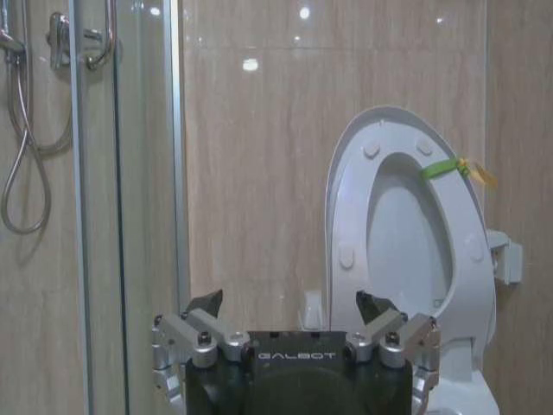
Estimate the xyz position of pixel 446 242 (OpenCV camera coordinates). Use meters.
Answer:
(0.404, 0.055, 0.664)

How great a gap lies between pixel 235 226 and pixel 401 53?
73.6cm

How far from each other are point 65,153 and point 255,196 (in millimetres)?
638

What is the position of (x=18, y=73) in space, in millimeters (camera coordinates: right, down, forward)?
(-813, -325, 885)

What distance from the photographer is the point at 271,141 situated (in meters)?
0.963

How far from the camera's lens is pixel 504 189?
0.933 metres

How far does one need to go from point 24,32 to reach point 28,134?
243 mm

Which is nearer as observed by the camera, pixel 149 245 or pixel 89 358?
pixel 89 358

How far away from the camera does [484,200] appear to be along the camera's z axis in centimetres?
100.9

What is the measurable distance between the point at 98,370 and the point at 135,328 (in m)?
0.119

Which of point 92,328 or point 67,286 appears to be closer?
point 92,328

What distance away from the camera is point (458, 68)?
3.233ft

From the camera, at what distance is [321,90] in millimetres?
964

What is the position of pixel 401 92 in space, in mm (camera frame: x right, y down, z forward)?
(436, -315, 980)

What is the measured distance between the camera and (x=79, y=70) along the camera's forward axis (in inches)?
19.46

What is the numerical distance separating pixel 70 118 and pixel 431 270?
114.0cm

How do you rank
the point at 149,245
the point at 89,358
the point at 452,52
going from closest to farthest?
the point at 89,358
the point at 149,245
the point at 452,52

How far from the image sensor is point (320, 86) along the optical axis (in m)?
0.964

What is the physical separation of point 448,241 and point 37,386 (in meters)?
1.289

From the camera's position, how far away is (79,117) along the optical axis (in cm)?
49.2

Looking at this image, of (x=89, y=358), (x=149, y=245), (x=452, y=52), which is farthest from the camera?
(x=452, y=52)

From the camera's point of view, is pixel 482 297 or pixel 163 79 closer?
pixel 482 297

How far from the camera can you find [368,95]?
3.194 feet
